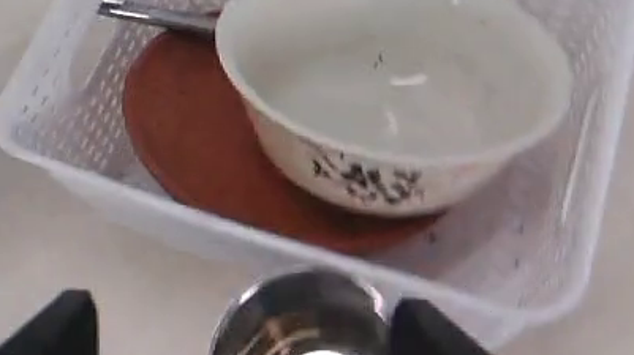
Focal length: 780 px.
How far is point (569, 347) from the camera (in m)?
0.310
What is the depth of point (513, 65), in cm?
29.5
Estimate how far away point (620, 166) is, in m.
0.337
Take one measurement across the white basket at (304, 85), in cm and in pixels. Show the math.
Physical size ~ 21.7 cm
Endpoints: (38, 30), (614, 149)
Size in pixels = sqrt((614 - 38)**2 + (149 - 30)**2) = 588 px
